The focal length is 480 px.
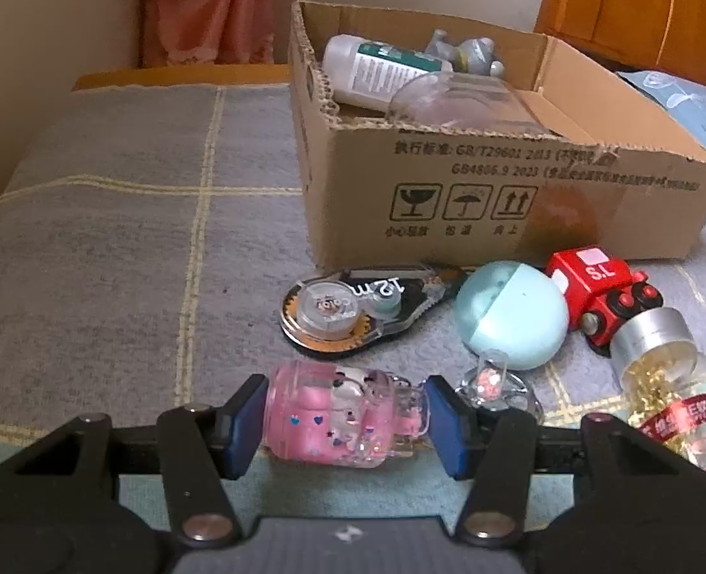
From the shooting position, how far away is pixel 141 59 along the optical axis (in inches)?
30.35

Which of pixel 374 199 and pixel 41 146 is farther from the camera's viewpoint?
pixel 41 146

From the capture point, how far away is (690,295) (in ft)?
0.840

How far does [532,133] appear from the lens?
189mm

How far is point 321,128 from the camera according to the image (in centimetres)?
17.6

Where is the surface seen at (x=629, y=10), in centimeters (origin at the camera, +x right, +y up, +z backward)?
(71.0, 69.8, -92.0)

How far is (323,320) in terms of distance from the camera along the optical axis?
7.53 inches

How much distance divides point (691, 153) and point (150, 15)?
861mm

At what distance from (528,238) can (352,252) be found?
90mm

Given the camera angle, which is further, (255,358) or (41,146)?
(41,146)

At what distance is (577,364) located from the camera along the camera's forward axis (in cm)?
20.4

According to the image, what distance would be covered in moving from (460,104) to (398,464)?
0.144m

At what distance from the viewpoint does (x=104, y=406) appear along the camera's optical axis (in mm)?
155

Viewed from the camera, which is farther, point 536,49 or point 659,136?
point 536,49

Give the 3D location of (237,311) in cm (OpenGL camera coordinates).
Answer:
(-4.9, -1.1, -19.8)

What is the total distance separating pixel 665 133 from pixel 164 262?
1.083 feet

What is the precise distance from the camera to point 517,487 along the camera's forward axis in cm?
6.8
